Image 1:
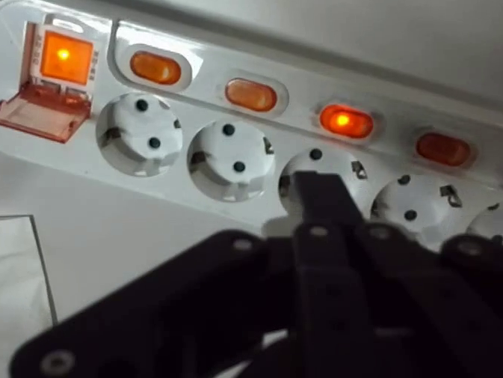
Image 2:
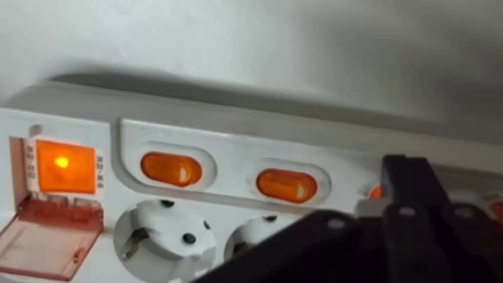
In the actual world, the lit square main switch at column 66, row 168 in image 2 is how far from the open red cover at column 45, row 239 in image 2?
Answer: 26 mm
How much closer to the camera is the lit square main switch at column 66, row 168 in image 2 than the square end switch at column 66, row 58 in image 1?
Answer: 51 mm
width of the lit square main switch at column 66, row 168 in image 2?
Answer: 23 mm
